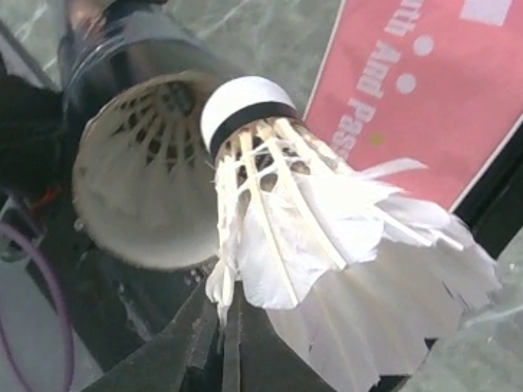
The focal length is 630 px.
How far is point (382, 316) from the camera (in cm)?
12.2
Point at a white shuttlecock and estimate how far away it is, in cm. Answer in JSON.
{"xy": [362, 266], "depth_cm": 11.8}
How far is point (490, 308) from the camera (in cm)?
36.2
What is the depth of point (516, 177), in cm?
36.1
